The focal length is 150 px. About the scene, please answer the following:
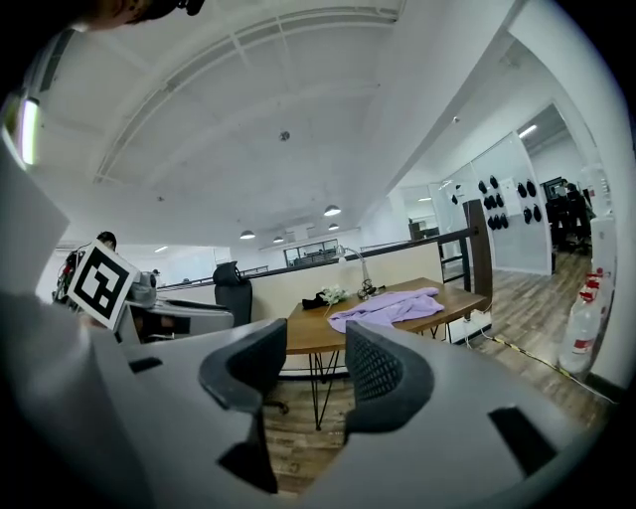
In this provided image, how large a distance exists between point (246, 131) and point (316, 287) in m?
2.997

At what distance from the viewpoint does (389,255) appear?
107.3 cm

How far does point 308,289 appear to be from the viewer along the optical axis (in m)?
1.131

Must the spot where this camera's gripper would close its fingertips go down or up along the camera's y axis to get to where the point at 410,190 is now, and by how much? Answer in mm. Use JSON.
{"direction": "up", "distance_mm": 1643}

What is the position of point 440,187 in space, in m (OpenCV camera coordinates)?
(3.514, -1.712, 3.372)

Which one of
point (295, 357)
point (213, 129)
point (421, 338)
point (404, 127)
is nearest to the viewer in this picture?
point (421, 338)

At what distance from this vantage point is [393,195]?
11.325ft

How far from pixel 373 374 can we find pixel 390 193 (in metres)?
4.100

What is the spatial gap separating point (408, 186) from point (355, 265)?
3861 millimetres

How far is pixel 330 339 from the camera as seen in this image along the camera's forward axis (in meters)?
0.551

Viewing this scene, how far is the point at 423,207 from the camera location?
354.4 cm

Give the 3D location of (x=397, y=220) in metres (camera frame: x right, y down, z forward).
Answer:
(2.004, -0.680, 3.413)

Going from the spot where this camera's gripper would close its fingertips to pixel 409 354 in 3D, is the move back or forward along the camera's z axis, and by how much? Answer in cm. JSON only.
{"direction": "back", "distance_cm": 5.2}

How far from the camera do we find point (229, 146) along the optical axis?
244.6 centimetres

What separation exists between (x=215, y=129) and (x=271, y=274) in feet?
9.253

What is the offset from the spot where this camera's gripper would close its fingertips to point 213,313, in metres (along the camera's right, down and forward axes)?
(-0.115, 0.025, 0.040)

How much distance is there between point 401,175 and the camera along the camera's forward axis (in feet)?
7.948

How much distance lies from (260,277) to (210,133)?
284.4 centimetres

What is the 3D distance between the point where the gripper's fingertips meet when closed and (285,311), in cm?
116.1

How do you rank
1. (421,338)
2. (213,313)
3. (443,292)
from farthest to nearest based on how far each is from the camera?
(443,292) → (213,313) → (421,338)

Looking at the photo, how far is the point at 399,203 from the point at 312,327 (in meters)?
3.760

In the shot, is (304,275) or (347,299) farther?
(304,275)

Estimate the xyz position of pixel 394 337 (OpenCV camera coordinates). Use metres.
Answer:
(0.043, 0.051, 0.072)

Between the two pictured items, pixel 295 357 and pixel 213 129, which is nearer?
pixel 295 357

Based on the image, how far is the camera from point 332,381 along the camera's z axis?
1010mm

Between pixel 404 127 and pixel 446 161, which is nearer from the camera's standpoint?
pixel 404 127

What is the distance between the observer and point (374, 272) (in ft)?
3.538
